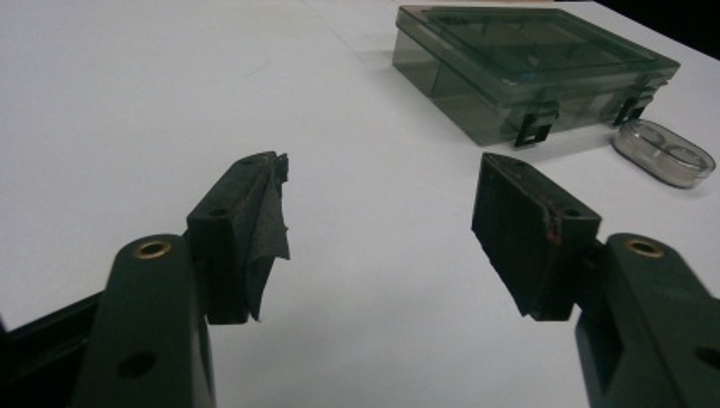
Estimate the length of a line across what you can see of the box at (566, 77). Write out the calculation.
Real span ≈ 20.8 cm
Endpoints: (402, 74), (666, 79)
Apparent span = √((666 - 402)² + (79 - 74)²) = 264 px
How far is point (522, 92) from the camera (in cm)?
22.7
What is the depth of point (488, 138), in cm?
24.9
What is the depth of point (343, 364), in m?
0.135
